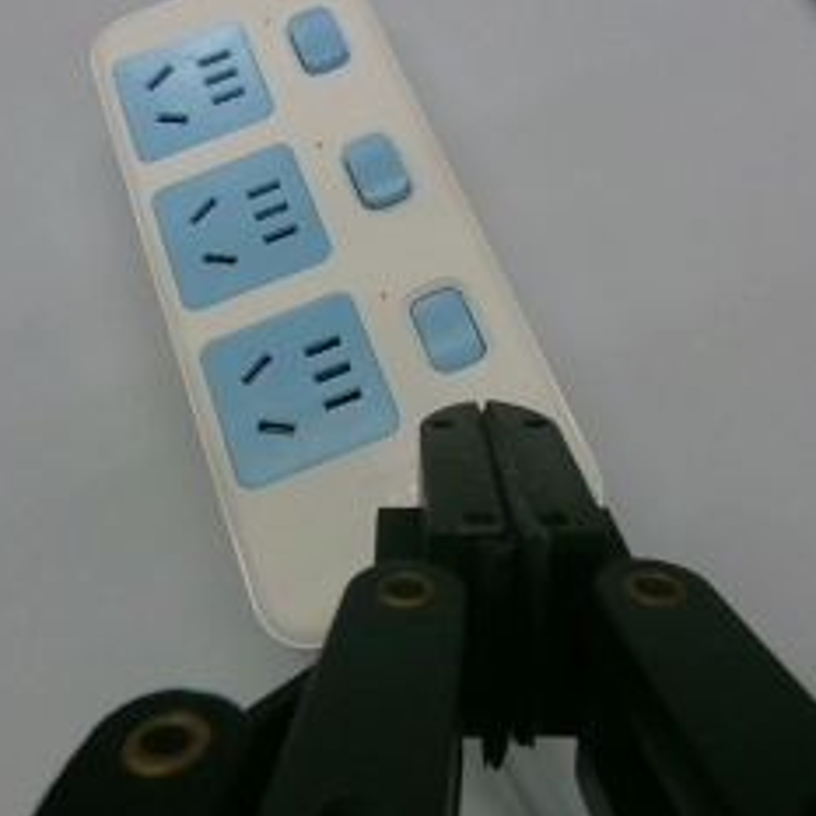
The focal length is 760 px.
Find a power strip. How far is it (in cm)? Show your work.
Pixel: (341, 306)
Opposite edges: (177, 352), (467, 212)
Size in pixels = √((467 - 177)² + (352 - 212)²) = 322 px
Physical size ≈ 6.9 cm
Distance from the camera = focal length · physical size / size in pixels = 760 · 6.9 / 322 = 16.3 cm
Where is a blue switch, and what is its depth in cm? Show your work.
Pixel: (453, 344)
Opposite edges: (421, 342), (472, 319)
Size in pixels = √((472 - 421)² + (342 - 319)²) = 56 px
Physical size ≈ 1.2 cm
Distance from the camera = focal length · physical size / size in pixels = 760 · 1.2 / 56 = 16.3 cm
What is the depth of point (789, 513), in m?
0.167
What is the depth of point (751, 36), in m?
0.211
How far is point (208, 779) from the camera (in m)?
0.053
